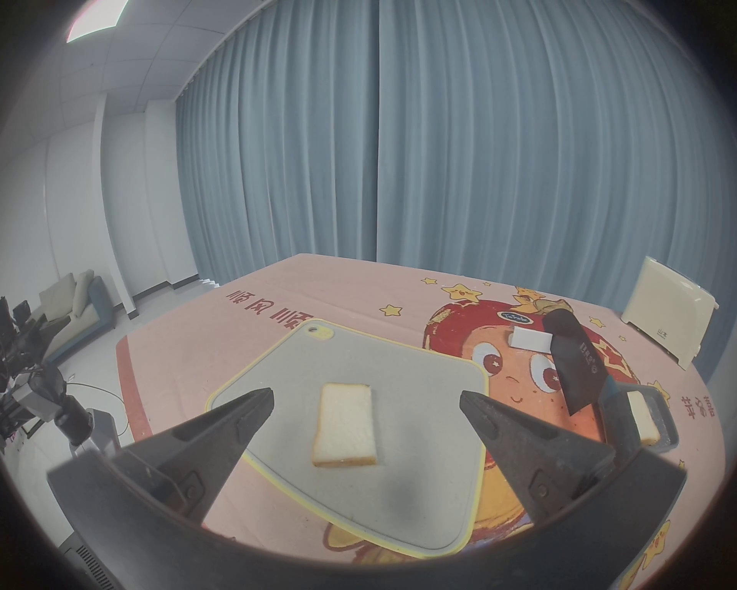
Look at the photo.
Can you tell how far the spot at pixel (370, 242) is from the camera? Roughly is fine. 1.07 m
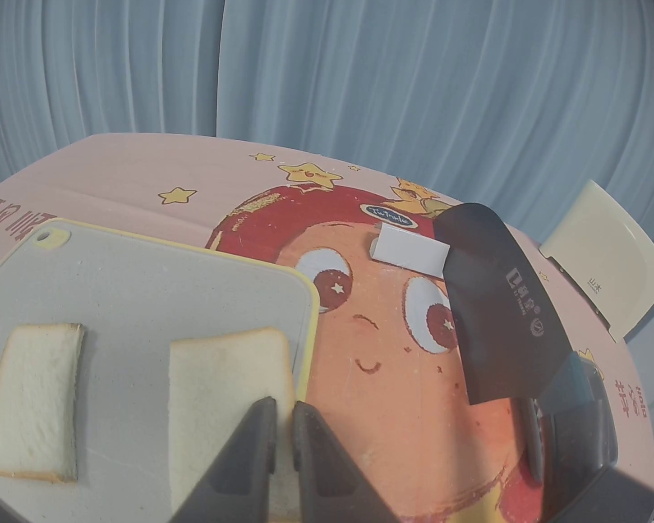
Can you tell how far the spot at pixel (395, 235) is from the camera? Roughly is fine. 0.18 m
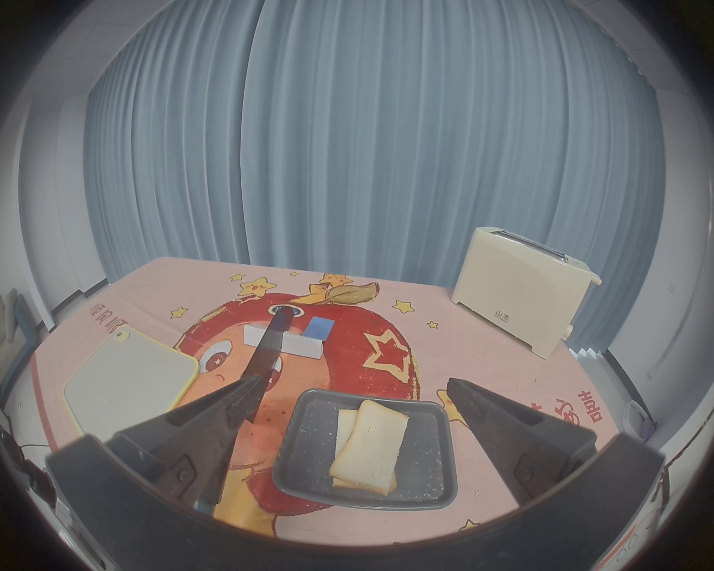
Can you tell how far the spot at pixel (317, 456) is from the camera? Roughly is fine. 0.14 m
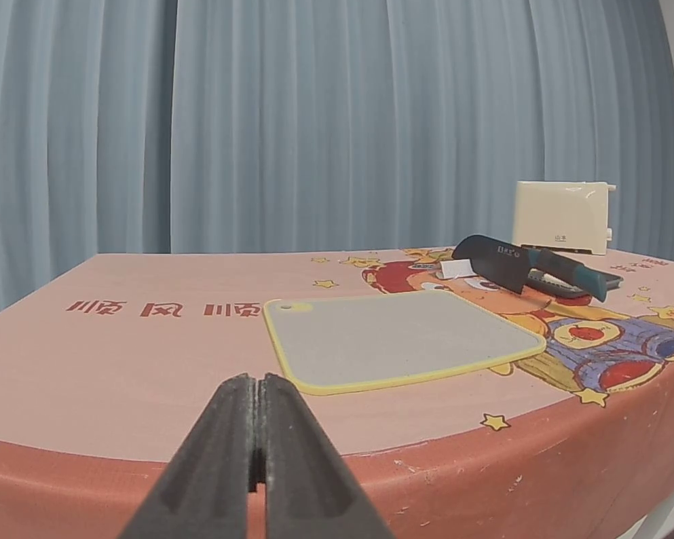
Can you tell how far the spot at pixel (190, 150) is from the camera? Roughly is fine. 1.03 m
